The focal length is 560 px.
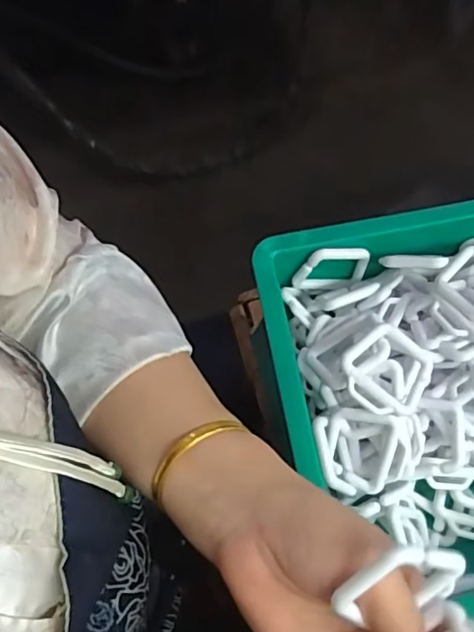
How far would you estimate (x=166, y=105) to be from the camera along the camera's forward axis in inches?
60.17

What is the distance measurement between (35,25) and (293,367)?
139.8cm

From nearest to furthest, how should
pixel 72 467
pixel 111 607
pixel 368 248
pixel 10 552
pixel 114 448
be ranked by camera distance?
pixel 10 552 < pixel 72 467 < pixel 114 448 < pixel 111 607 < pixel 368 248

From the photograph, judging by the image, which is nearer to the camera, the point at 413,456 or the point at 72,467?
the point at 72,467

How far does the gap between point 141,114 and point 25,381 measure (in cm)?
142.0

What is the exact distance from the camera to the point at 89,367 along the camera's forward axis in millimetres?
306

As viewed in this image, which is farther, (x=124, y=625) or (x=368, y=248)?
(x=368, y=248)

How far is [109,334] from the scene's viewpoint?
1.012ft

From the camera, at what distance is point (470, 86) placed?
1.631 meters

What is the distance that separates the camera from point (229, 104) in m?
1.549

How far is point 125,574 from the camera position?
0.337m

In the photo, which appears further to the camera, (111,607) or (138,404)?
(111,607)

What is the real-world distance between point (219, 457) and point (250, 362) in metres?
0.182

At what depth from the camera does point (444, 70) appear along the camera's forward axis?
1.655m

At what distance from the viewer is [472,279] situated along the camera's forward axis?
36.5cm

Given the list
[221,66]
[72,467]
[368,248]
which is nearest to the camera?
[72,467]

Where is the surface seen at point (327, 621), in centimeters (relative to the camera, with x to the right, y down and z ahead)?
(4.2, 14.1, 23.4)

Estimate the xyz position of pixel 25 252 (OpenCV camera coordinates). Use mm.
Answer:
(-100, -28, 289)

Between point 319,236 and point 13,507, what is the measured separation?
26.3cm

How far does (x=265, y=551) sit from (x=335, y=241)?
0.227 metres

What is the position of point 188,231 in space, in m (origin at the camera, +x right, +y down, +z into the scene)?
(-0.122, -0.210, 1.561)

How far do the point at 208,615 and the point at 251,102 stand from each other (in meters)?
1.309

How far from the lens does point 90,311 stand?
320 mm
